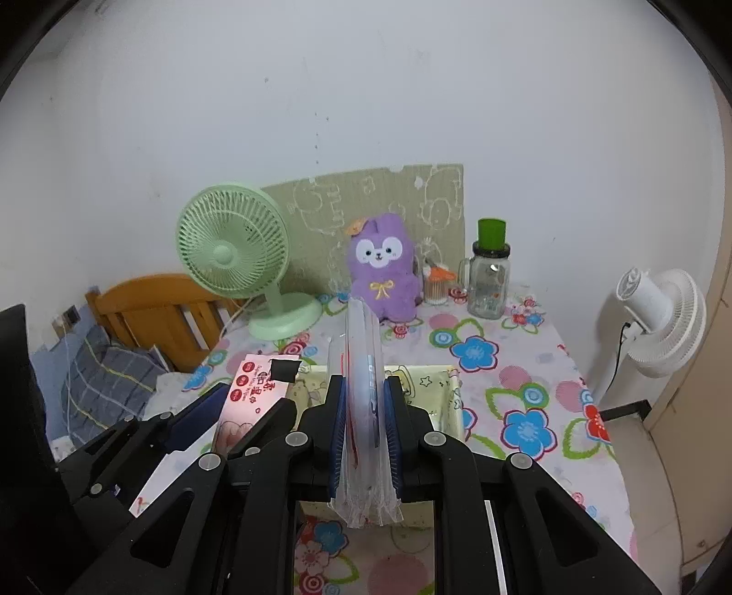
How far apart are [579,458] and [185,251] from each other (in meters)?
0.682

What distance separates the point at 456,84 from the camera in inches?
15.63

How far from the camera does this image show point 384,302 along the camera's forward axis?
526mm

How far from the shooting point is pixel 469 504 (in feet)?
0.168

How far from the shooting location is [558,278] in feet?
1.905

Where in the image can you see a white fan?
[659, 316]

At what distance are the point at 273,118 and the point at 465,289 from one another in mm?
577

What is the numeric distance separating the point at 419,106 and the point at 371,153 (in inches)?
5.59

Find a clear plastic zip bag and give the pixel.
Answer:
(363, 366)

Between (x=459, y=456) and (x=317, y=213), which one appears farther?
(x=317, y=213)

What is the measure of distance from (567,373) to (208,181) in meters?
0.848

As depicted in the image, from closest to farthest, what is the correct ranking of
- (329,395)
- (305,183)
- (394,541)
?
(329,395), (394,541), (305,183)

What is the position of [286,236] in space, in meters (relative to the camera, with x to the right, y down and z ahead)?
(-0.125, -0.125, 0.433)

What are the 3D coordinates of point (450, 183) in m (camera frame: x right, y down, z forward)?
(0.179, -0.268, 0.520)

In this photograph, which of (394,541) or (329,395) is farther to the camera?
(394,541)

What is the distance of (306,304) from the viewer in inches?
24.37

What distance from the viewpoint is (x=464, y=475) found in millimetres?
61

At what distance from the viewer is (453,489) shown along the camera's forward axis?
0.057 m

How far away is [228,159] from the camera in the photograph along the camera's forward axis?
1.749ft
